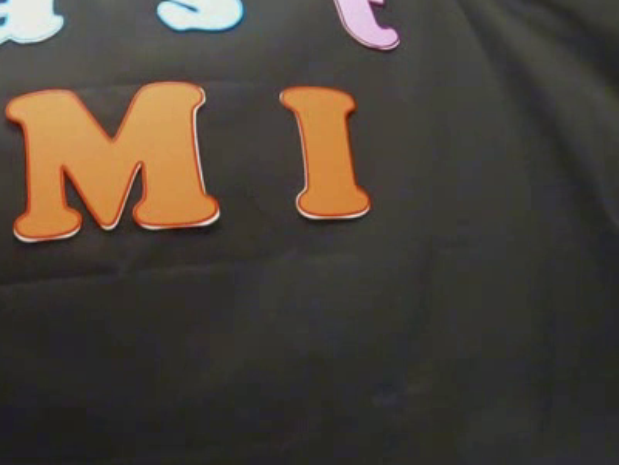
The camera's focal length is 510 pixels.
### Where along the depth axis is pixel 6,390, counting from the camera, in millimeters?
811 millimeters

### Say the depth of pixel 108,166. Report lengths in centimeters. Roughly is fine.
93 centimeters

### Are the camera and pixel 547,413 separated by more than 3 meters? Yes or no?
no

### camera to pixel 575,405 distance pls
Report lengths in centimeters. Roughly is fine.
120 centimeters

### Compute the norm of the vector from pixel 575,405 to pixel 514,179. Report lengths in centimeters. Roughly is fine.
70 centimeters

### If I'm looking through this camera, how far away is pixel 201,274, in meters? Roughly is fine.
0.97 meters

